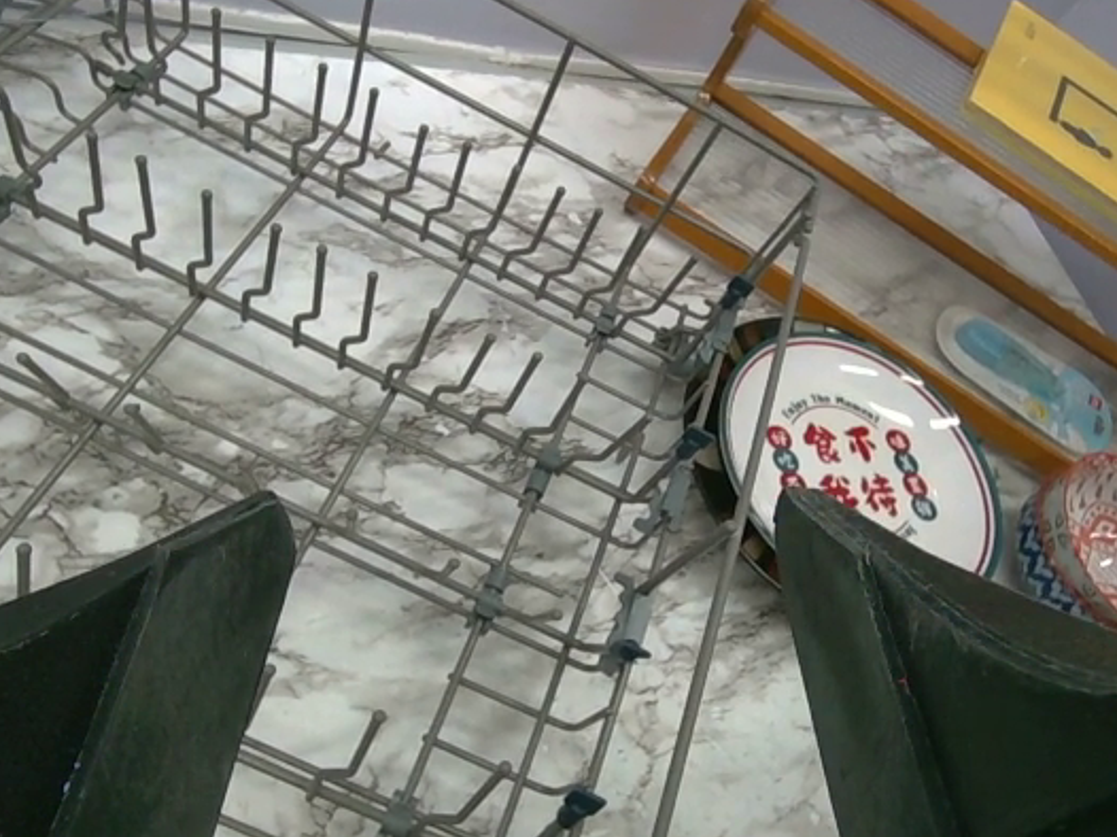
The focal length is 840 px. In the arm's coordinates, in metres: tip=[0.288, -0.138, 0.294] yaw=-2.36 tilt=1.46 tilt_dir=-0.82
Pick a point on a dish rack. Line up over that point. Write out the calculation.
Dish rack: pixel (24, 179)
Spot straight below the gripper: (347, 769)
Error right in the image ≈ -0.205 m
Error up in the image ≈ 0.264 m
Image right, in the arm's axes = (cos(yaw), sin(yaw)) = (cos(-2.36), sin(-2.36)) = (-0.710, -0.704)
Image up, in the arm's axes = (-sin(yaw), cos(yaw)) = (0.704, -0.710)
Move = error right * image right + error up * image up = -0.205 * (-0.710, -0.704) + 0.264 * (0.704, -0.710) = (0.331, -0.043) m
New position = tip + move = (0.288, -0.138) + (0.331, -0.043) = (0.619, -0.181) m
Distance to move = sqrt(0.331^2 + (-0.043)^2) = 0.334 m
Already lined up (within 0.02 m)? 0.334 >= 0.02, so no
